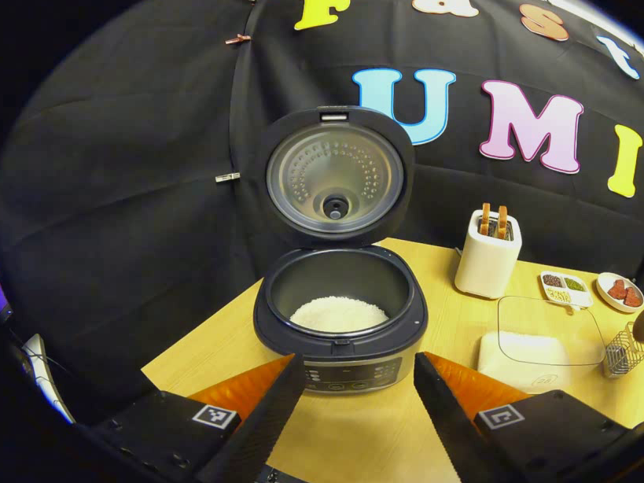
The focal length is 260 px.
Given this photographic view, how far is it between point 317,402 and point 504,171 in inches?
31.70

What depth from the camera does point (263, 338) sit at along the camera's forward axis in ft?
0.890

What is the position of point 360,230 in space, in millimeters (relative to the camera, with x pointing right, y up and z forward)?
(65, 22, 419)

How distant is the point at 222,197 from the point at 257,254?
31.5cm

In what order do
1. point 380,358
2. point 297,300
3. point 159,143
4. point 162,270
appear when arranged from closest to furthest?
1. point 380,358
2. point 297,300
3. point 159,143
4. point 162,270

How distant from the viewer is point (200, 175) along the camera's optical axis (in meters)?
0.837

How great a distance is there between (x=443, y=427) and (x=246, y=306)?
52.7 centimetres

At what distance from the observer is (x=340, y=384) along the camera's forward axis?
0.863 feet

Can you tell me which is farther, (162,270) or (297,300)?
(162,270)

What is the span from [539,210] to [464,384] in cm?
78.5

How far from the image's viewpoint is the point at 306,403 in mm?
308

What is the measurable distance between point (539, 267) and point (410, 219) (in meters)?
0.474

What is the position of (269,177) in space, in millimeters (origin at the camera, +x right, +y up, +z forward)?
(-82, 109, 364)

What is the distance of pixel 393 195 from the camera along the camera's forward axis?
37.1 cm

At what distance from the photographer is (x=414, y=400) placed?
28.9cm

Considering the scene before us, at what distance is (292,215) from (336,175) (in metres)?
0.109

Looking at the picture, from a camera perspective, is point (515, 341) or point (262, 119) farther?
point (262, 119)

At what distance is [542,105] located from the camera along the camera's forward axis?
0.410 m

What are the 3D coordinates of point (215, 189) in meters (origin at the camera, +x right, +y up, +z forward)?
(-0.425, 0.226, 0.908)

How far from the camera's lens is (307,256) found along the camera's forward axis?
420 mm

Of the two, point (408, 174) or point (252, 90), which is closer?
point (408, 174)

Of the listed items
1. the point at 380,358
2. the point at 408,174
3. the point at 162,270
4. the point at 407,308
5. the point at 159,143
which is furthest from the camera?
the point at 162,270

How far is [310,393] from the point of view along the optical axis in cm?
32.5
